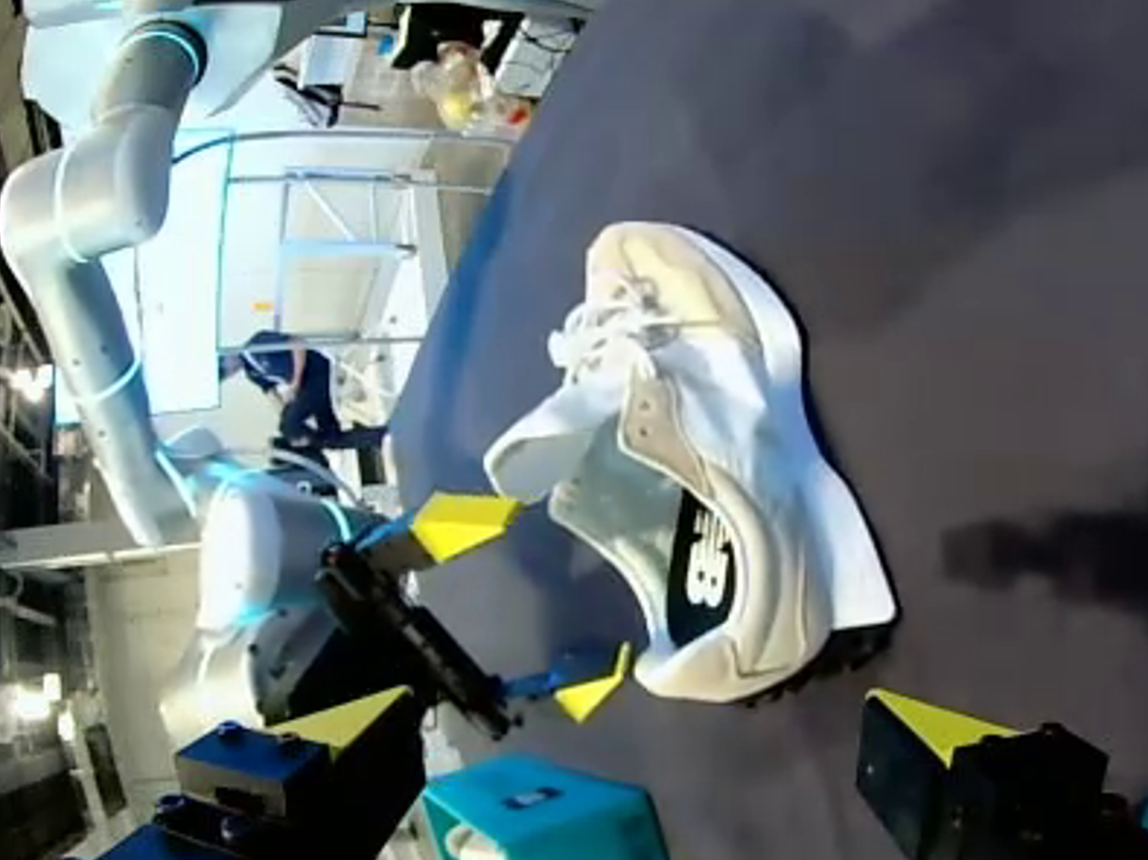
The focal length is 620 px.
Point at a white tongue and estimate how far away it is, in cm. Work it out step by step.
Location: (540, 453)
Endpoints: (499, 491), (610, 379)
Size in pixels = sqrt((610 - 499)**2 + (491 - 379)**2) = 158 px
Physical size ~ 7.3 cm
Distance from the camera = focal length * physical size / size in pixels = 620 * 7.3 / 158 = 28.6 cm
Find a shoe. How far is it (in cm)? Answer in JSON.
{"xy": [668, 453], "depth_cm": 26.1}
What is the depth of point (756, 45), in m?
0.310
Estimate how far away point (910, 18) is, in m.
0.225
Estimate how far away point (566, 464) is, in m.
0.287
